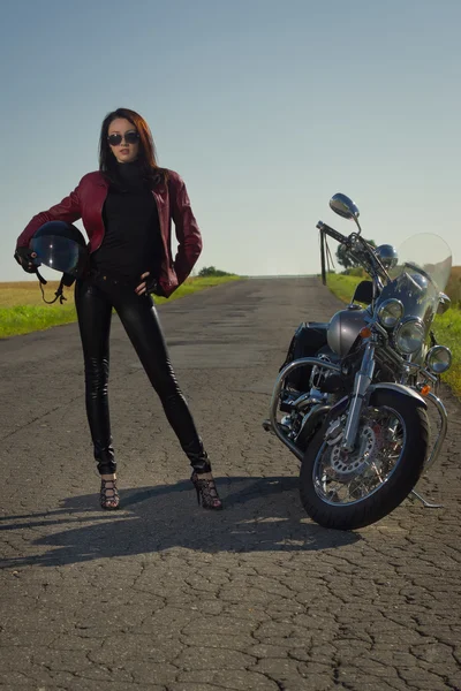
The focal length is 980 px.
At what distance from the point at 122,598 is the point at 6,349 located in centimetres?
1206

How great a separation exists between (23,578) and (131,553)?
0.55m

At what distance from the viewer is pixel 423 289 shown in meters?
5.00

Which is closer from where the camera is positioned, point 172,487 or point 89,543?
point 89,543

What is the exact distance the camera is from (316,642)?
11.1ft

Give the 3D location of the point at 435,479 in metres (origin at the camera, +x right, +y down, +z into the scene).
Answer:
(1.24, 0.82, 5.99)

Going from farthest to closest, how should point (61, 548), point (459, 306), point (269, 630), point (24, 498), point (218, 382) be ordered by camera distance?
point (459, 306) → point (218, 382) → point (24, 498) → point (61, 548) → point (269, 630)

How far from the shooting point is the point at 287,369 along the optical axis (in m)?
5.39

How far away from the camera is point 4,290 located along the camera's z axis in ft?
179

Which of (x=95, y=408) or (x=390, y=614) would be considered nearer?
(x=390, y=614)

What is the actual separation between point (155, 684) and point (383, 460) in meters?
2.01

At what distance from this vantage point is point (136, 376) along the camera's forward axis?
11.4 meters

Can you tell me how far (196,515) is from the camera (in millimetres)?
5191

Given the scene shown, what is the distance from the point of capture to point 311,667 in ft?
10.4

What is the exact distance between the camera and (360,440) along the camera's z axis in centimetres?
480

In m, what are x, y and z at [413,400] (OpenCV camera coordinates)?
(0.86, 0.26, 4.64)

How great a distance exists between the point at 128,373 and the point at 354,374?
6911 mm

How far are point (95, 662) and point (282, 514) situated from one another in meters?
2.11

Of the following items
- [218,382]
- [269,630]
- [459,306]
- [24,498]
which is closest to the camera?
[269,630]

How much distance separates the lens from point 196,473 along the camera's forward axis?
5336 millimetres

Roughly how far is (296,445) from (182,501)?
71 cm

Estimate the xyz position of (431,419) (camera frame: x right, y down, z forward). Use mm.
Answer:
(1665, 616, 8156)

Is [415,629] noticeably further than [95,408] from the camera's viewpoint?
No
